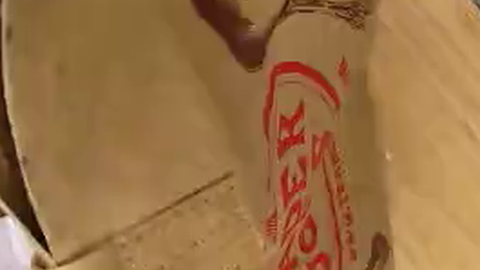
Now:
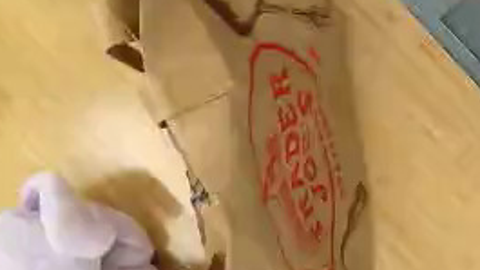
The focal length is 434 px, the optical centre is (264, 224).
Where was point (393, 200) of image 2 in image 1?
[418, 203]
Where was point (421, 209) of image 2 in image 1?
[448, 214]
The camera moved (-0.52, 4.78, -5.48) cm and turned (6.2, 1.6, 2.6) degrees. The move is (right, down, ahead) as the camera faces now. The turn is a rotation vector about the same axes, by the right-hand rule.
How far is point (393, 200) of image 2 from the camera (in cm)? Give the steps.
In image 1: (418, 203)
Lens distortion: small
With the camera's turn undone = (418, 203) rotated by (-6.2, -1.6, -2.6) degrees = (404, 243)
Shift in y = 243 − 200 = 43 px
Pixels from centre = 243 − 224 = 19 px
Depth = (focal length × move down − pixels from centre × move ahead) / shift = (434 × 4.78 − 19 × (-5.48)) / 43 = (2074.52 − (-104.12)) / 43 = 2178.64 / 43 = 50.7 cm
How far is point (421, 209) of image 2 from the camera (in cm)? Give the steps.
In image 1: (448, 214)
Lens distortion: small
With the camera's turn undone = (448, 214) rotated by (-6.2, -1.6, -2.6) degrees = (435, 253)
Shift in y = 253 − 209 = 44 px
Pixels from centre = 253 − 224 = 29 px
Depth = (focal length × move down − pixels from centre × move ahead) / shift = (434 × 4.78 − 29 × (-5.48)) / 44 = (2074.52 − (-158.92)) / 44 = 2233.44 / 44 = 50.8 cm
